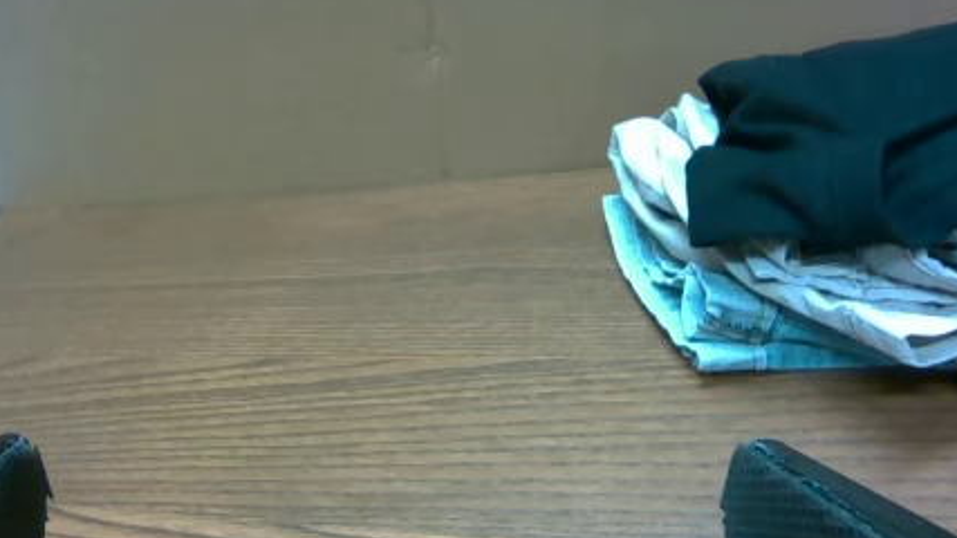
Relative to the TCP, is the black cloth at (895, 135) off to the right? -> yep
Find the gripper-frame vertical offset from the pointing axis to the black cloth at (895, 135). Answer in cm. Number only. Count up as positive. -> -2.7
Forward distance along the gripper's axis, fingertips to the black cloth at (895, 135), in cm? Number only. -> 22.0
